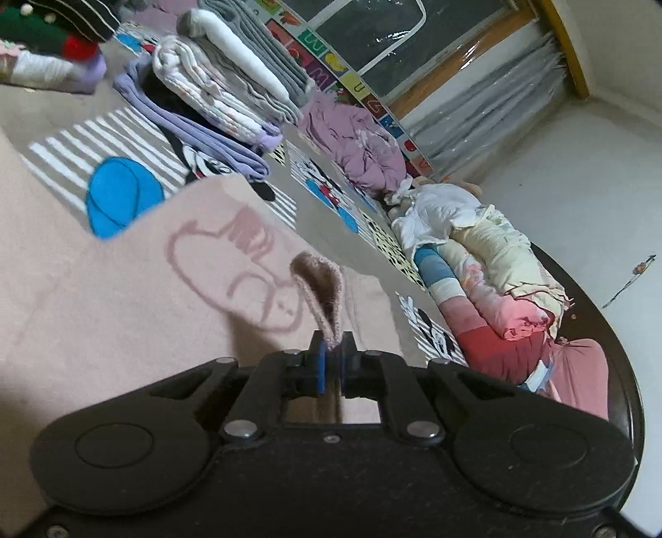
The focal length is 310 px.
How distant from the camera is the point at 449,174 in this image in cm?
187.8

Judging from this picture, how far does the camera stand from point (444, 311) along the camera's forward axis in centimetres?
90.1

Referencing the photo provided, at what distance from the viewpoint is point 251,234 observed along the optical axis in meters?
0.305

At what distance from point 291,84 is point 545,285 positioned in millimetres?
949

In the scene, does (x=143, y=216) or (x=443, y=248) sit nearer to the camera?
(x=143, y=216)

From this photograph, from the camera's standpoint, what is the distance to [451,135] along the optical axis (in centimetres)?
172.1

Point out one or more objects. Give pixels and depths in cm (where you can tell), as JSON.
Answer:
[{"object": "pink sweater", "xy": [124, 298], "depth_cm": 15.4}, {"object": "crumpled purple garment", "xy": [359, 145], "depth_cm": 143.3}, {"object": "grey cartoon-print blanket", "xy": [331, 215]}]

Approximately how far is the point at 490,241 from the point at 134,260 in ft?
3.349

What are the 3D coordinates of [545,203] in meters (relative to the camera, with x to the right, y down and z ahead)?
(1.260, -0.375, 1.490)

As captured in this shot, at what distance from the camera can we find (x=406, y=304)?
0.675 m

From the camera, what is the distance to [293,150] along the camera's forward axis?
0.860 meters

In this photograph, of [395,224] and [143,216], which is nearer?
[143,216]

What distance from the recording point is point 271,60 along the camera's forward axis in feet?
1.167

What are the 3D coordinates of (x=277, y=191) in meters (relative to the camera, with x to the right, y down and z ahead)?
(-0.090, -0.122, 0.485)

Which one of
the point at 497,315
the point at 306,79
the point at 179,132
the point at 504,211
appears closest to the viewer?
the point at 179,132

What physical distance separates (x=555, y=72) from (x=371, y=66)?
1419 mm

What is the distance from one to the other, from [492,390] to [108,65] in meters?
0.551

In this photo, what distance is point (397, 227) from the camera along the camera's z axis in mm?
1235
